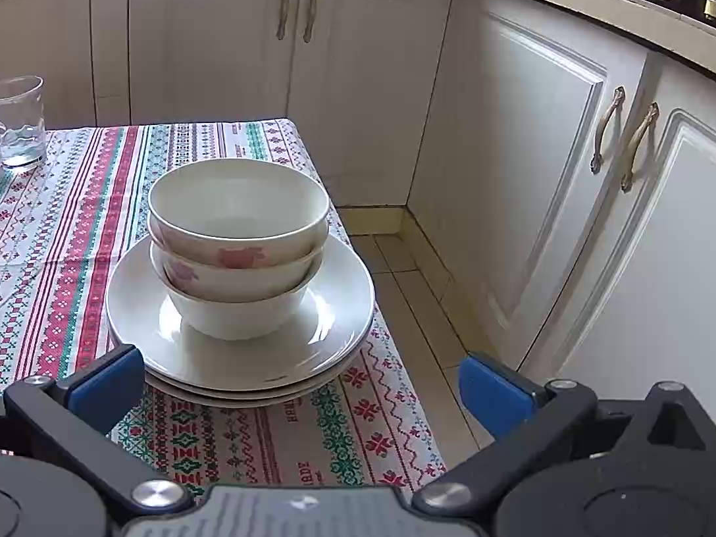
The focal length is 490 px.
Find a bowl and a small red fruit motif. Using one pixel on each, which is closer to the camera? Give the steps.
Bowl: pixel (230, 213), depth ~ 32.4 cm
Small red fruit motif: pixel (230, 258), depth ~ 25.5 cm
Comparison: 25.5 < 32.4
Closer: small red fruit motif
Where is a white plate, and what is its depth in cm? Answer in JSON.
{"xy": [329, 323], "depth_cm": 32.6}
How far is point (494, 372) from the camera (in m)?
0.12
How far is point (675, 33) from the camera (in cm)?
44.1
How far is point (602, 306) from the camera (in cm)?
68.1
